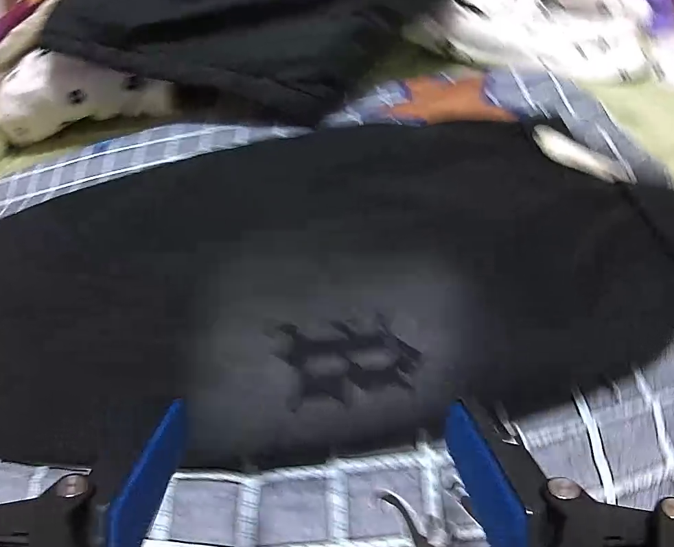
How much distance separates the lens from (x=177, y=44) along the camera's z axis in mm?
434

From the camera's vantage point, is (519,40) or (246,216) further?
(519,40)

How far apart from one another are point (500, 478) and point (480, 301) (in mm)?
145

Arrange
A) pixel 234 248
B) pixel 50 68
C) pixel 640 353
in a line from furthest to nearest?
pixel 50 68 → pixel 234 248 → pixel 640 353

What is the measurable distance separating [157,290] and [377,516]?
18.2 centimetres

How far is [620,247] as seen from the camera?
0.216 m

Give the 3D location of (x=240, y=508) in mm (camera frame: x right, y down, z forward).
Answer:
(-42, 105, 165)

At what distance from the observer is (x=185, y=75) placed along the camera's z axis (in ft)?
1.417

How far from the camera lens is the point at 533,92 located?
0.428 metres

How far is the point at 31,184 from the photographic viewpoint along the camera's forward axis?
0.448 meters

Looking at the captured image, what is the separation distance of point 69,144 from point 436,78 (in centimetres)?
56.5

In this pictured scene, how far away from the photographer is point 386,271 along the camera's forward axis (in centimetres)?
23.2

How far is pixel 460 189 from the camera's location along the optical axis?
0.318 metres

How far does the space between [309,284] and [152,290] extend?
0.103 metres

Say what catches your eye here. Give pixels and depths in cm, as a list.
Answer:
- small dark emblem [348, 360]: 19.6 cm
- pants [238, 263]: 24.8 cm

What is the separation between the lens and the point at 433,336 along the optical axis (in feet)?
0.658

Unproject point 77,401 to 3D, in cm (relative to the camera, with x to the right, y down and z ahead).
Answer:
(-14.5, 7.1, 19.8)

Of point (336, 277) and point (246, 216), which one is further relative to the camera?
point (246, 216)
